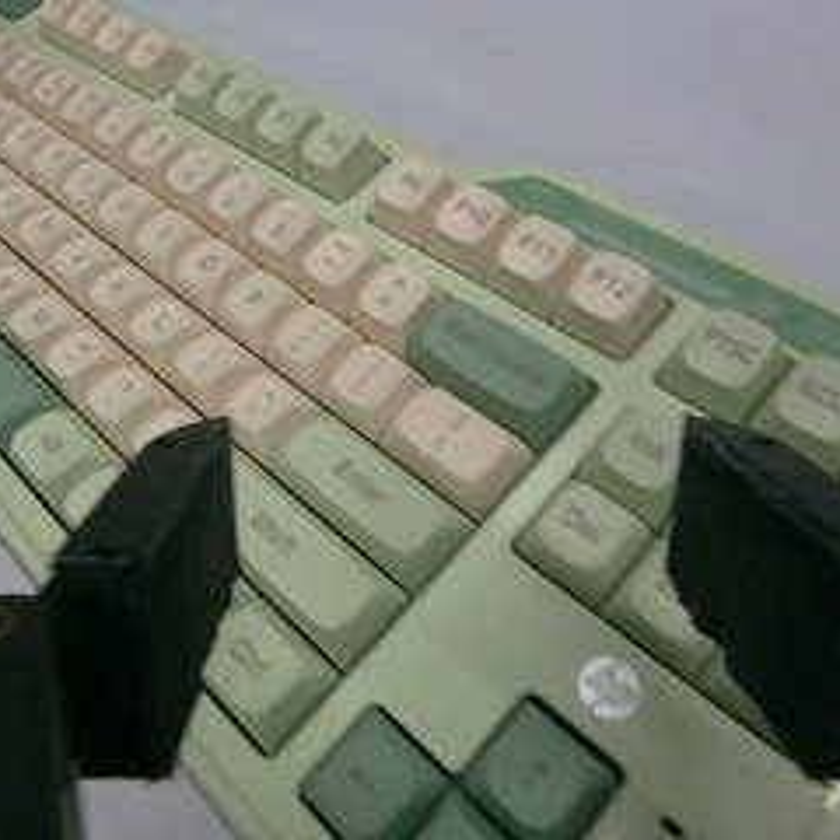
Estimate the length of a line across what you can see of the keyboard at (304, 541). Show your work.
Actual size ≈ 15.2 cm
Edge pixels: (196, 780), (475, 169)
Apparent size = √((475 - 196)² + (780 - 169)²) = 672 px
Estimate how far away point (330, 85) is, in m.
0.280
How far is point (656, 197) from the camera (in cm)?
22.3
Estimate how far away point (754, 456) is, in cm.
8.3
